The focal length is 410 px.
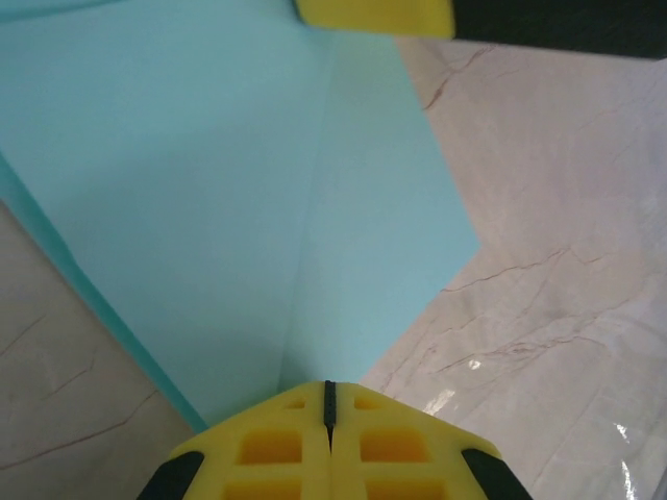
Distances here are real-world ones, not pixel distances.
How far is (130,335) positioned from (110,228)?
0.020m

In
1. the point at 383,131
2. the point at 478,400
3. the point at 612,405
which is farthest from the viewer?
the point at 612,405

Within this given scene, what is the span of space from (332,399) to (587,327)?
0.143m

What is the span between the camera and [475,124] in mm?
127

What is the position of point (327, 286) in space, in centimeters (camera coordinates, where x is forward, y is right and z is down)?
(9.8, 0.0, 0.8)

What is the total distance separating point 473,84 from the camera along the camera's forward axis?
126 millimetres

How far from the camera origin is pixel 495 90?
13.3 cm

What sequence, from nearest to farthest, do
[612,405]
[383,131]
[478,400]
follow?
[383,131] < [478,400] < [612,405]

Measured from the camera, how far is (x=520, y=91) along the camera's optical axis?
14.1cm

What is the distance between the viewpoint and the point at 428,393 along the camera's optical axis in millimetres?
118

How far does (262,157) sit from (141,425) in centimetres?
5.7

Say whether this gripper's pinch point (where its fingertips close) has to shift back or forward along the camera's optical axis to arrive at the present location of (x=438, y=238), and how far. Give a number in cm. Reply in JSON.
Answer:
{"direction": "forward", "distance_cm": 2.6}

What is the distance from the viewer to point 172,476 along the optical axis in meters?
0.056

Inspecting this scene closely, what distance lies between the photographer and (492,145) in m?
0.132

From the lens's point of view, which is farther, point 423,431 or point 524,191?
point 524,191

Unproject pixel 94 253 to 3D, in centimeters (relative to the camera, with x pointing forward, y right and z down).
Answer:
(7.0, -4.0, 0.0)

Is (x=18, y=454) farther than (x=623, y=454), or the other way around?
(x=623, y=454)

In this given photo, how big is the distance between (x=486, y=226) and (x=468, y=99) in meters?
0.040

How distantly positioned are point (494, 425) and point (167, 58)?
141mm

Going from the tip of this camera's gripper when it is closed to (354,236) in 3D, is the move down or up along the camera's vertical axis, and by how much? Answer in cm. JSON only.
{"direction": "up", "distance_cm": 3.9}

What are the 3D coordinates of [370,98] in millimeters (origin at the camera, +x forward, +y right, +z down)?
(104, 11, -39)

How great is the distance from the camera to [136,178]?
2.90 inches

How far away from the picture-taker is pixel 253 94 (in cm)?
8.6

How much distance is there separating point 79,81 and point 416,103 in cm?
8.1

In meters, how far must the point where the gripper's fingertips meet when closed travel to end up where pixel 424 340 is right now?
0.037

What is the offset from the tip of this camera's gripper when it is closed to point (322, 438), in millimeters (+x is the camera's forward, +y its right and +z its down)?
(-27, -2, -5)

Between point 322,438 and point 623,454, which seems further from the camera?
point 623,454
